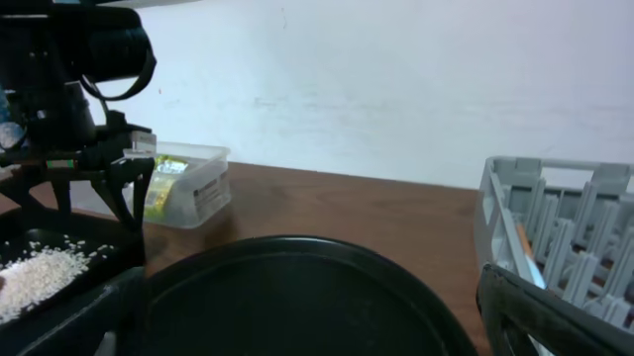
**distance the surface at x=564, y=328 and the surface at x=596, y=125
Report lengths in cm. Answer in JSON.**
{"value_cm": 57.0}

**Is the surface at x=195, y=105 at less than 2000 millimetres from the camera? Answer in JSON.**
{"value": true}

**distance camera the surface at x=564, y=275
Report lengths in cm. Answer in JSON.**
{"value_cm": 34.3}

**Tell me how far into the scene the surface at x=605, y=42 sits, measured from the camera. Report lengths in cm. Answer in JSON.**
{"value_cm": 44.3}

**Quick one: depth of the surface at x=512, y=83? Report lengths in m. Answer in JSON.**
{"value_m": 0.502}

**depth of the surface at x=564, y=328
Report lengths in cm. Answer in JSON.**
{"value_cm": 6.4}

